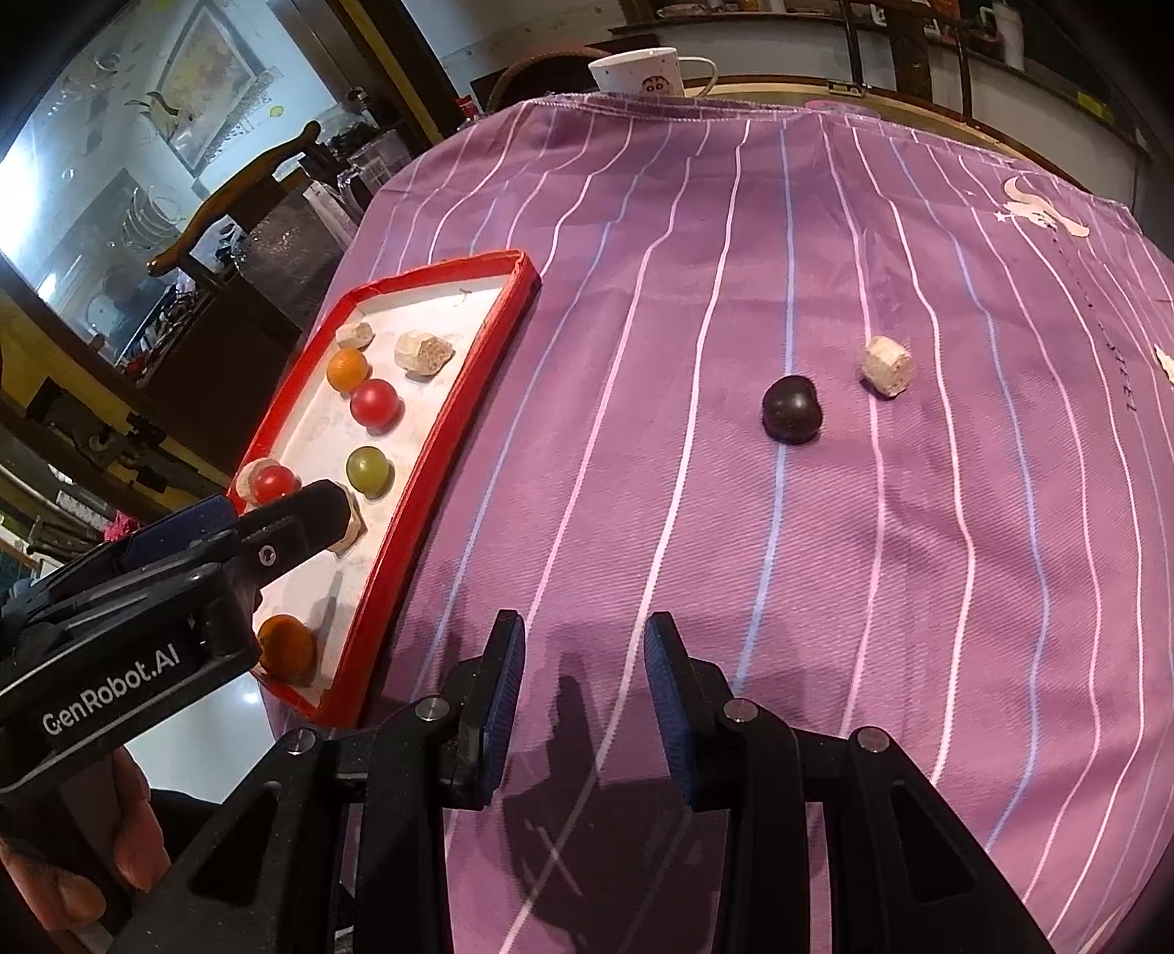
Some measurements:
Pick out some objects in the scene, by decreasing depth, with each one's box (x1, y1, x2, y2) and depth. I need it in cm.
beige chunk: [335, 321, 375, 350], 31.5 cm
orange round fruit: [327, 348, 371, 394], 28.4 cm
beige chunk: [394, 330, 454, 377], 25.5 cm
red cherry tomato: [349, 378, 404, 432], 24.9 cm
green round fruit: [346, 446, 394, 499], 22.9 cm
red and white tray: [242, 251, 540, 727], 21.7 cm
orange round fruit: [258, 614, 317, 685], 19.3 cm
dark purple round fruit: [762, 375, 823, 444], 16.4 cm
beige chunk: [861, 336, 914, 398], 15.6 cm

